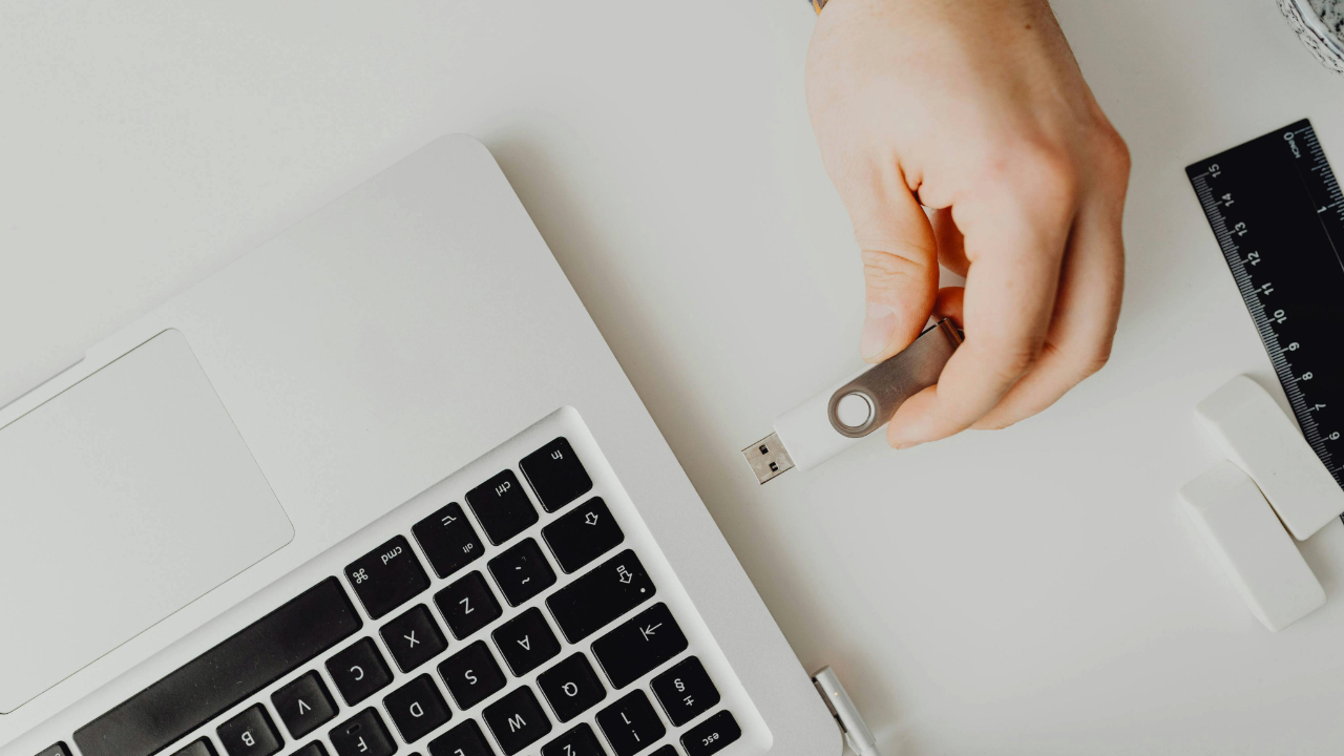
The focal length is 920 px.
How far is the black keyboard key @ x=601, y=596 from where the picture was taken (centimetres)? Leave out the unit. 28
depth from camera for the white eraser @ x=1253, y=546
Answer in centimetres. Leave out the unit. 30
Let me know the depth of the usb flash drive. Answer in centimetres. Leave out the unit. 29
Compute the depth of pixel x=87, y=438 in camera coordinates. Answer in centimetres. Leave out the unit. 29
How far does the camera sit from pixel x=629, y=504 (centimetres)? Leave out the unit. 28
